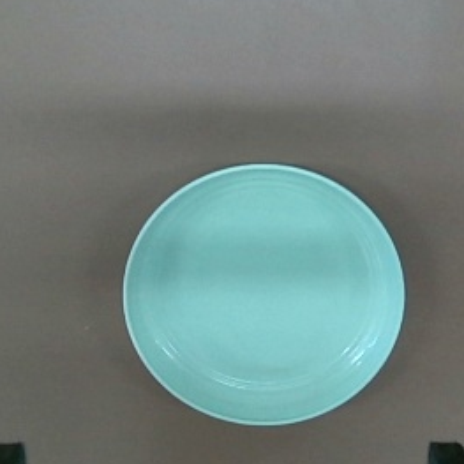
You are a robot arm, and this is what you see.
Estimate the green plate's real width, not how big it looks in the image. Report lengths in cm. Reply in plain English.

The green plate: about 19 centimeters.

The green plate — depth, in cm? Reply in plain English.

50 centimeters.

